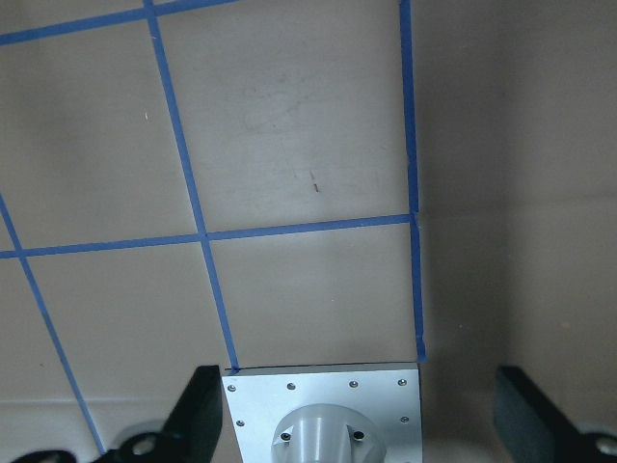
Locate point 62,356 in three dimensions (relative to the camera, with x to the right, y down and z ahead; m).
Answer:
(-0.349, 0.172, 0.616)

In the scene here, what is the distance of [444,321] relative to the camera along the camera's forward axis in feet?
1.74

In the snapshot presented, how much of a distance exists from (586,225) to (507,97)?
0.16 meters

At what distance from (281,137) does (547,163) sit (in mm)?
268

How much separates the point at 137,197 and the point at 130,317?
0.17 m

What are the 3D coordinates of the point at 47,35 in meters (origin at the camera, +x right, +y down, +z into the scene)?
(-0.270, -0.197, 0.449)

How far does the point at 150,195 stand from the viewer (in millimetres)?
508

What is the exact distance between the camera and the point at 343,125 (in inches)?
17.91

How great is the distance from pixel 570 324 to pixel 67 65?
0.61 metres

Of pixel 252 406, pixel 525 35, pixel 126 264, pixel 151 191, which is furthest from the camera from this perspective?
pixel 252 406

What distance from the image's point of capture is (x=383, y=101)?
1.448 feet

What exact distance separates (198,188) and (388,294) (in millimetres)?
247

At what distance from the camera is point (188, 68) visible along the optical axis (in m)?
0.45

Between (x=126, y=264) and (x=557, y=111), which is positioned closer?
(x=557, y=111)

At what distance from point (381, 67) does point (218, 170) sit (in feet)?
0.65

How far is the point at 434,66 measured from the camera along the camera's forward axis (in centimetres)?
42.4

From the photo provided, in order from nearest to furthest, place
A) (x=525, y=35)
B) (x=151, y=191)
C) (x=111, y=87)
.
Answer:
(x=525, y=35), (x=111, y=87), (x=151, y=191)

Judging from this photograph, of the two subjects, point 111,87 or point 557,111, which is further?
point 111,87

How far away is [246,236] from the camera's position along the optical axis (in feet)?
1.69

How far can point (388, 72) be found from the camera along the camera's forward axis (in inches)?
16.96

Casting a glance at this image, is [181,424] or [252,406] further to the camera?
[252,406]

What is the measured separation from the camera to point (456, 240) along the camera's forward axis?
49.0 centimetres

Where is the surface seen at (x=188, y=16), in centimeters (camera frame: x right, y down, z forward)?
(-12.3, -20.5, 43.0)
